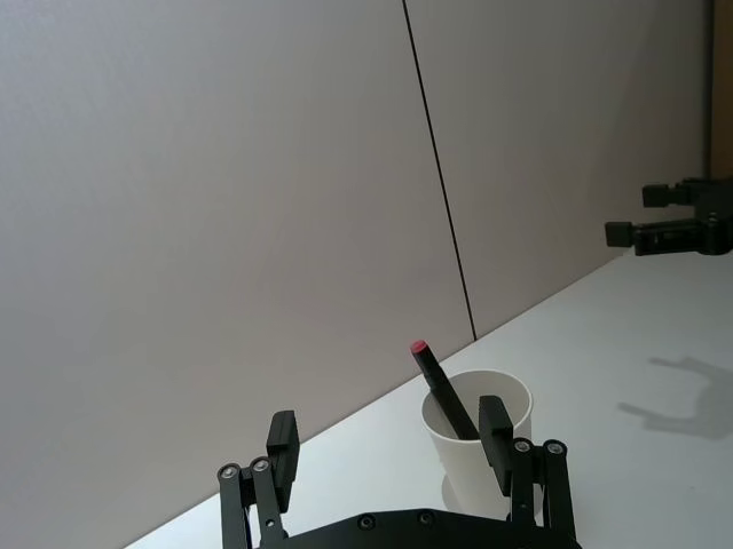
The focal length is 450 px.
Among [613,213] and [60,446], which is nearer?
[60,446]

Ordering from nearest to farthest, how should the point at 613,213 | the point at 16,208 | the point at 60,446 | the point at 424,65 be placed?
the point at 16,208 → the point at 60,446 → the point at 424,65 → the point at 613,213

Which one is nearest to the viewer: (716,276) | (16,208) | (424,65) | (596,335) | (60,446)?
(16,208)

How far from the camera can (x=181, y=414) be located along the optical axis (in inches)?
17.94

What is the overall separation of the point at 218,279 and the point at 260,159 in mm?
127

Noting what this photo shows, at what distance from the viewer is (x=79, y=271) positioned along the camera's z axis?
15.37 inches

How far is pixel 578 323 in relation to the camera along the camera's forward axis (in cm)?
60.5

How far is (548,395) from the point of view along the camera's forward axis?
0.494 meters

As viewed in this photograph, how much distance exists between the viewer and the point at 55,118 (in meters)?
0.363

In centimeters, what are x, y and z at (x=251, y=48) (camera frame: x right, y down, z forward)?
(-11.1, -20.8, 42.4)

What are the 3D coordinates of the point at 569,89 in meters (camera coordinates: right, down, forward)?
(0.275, -0.243, 0.612)

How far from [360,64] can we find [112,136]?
0.826 ft

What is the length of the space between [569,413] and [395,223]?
0.910ft

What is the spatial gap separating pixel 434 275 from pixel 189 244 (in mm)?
295

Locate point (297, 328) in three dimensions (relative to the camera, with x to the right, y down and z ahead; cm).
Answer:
(-7.9, 6.8, 50.0)

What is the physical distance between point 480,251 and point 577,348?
0.171m

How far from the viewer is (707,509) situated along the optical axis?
1.126ft

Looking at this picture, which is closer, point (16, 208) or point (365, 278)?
point (16, 208)

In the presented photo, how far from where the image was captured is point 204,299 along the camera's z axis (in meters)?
0.446

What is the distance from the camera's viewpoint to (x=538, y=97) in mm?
593

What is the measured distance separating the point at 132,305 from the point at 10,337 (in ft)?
0.307

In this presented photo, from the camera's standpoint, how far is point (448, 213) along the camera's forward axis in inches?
22.44

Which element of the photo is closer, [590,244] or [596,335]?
[596,335]
